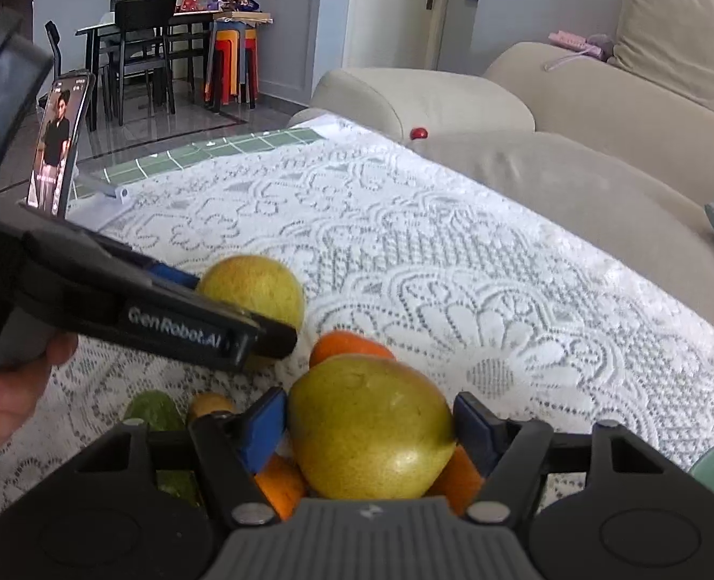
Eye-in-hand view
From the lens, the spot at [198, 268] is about 0.302 m away.
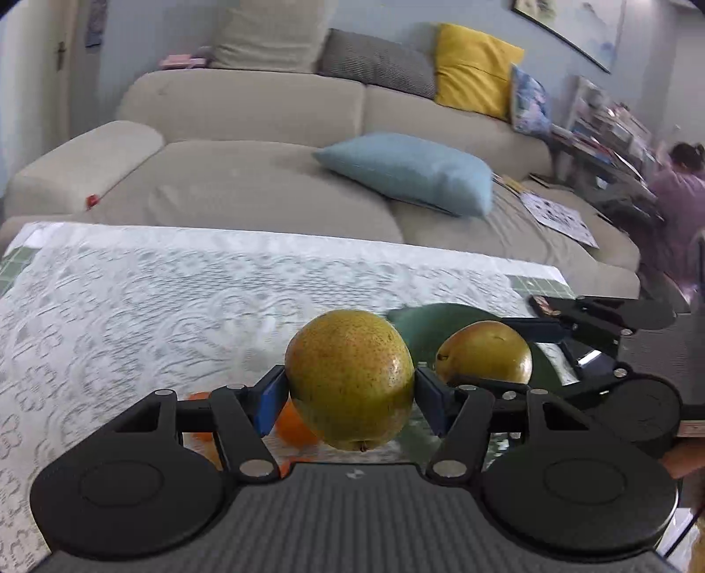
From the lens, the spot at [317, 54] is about 1.034 m away.
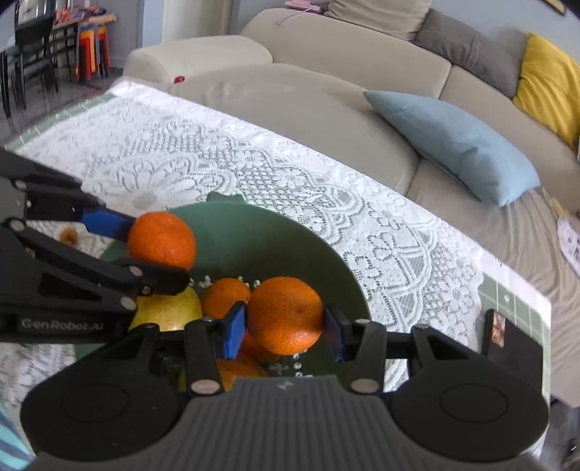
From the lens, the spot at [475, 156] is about 0.435 m away.
